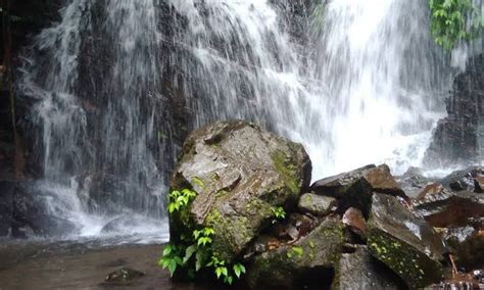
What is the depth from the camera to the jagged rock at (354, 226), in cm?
514.1
